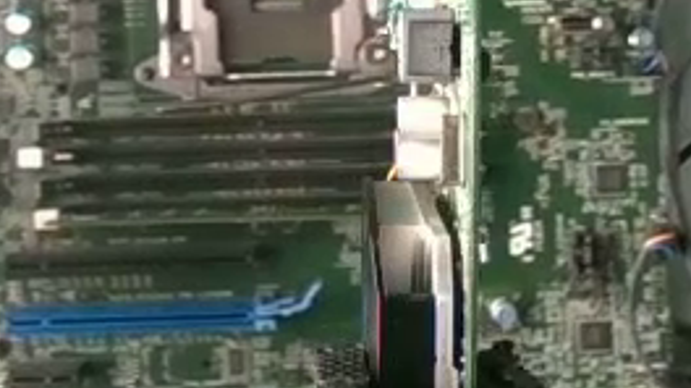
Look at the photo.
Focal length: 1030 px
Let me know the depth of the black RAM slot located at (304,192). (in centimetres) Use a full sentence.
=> From the lens, the black RAM slot located at (304,192) is about 37.5 cm away.
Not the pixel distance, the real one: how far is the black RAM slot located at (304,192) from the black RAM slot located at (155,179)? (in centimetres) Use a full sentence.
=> The black RAM slot located at (304,192) and the black RAM slot located at (155,179) sit about 5.4 cm from each other.
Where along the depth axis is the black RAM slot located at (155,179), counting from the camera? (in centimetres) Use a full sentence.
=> The distance from the camera to the black RAM slot located at (155,179) is 37.4 cm.
